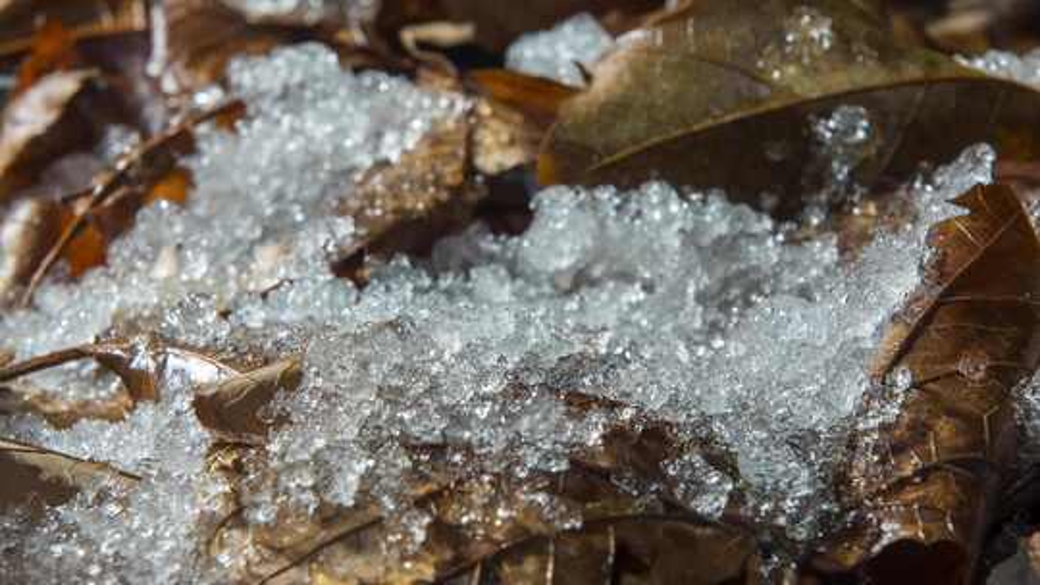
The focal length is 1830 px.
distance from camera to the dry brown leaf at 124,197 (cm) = 30
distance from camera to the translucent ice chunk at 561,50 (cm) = 31
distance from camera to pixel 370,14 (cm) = 33
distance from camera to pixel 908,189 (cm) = 27
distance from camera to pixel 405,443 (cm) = 22
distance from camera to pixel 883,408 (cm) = 23
